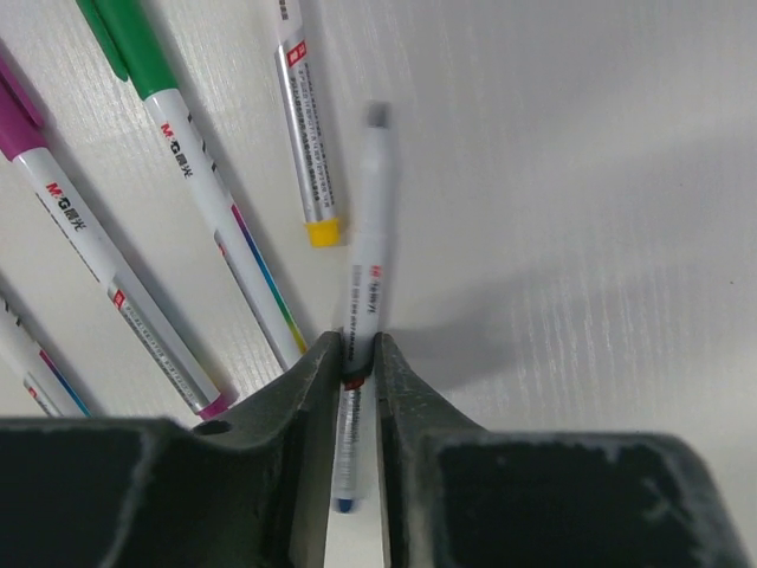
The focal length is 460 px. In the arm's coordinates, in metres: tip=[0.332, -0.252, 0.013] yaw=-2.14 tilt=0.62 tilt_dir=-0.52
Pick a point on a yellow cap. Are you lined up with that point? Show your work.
Yellow cap: pixel (324, 231)
Going straight down, the gripper lands at: (381, 344)
Gap right in the picture ≈ -0.016 m
Gap up in the picture ≈ 0.038 m
Picture right, in the arm's axes = (cos(yaw), sin(yaw)) = (cos(-2.14), sin(-2.14)) = (-0.539, -0.842)
Picture up, in the arm's axes = (-sin(yaw), cos(yaw)) = (0.842, -0.539)
Move = gap right × picture right + gap up × picture up = -0.016 × (-0.539, -0.842) + 0.038 × (0.842, -0.539) = (0.041, -0.007) m
New position = tip + move = (0.332, -0.252) + (0.041, -0.007) = (0.373, -0.259) m
Distance to move = √(0.041² + (-0.007)²) = 0.042 m
Lined up (within 0.02 m)? 0.042 ≥ 0.02, so no
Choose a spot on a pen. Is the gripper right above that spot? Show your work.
Pen: pixel (120, 24)
Going straight down, the gripper lands at: (381, 344)
Gap right in the picture ≈ -0.067 m
Gap up in the picture ≈ 0.092 m
Picture right, in the arm's axes = (cos(yaw), sin(yaw)) = (cos(-2.14), sin(-2.14)) = (-0.539, -0.842)
Picture up, in the arm's axes = (-sin(yaw), cos(yaw)) = (0.842, -0.539)
Move = gap right × picture right + gap up × picture up = -0.067 × (-0.539, -0.842) + 0.092 × (0.842, -0.539) = (0.114, 0.007) m
New position = tip + move = (0.332, -0.252) + (0.114, 0.007) = (0.446, -0.245) m
Distance to move = √(0.114² + 0.007²) = 0.114 m
Lined up (within 0.02 m)? 0.114 ≥ 0.02, so no
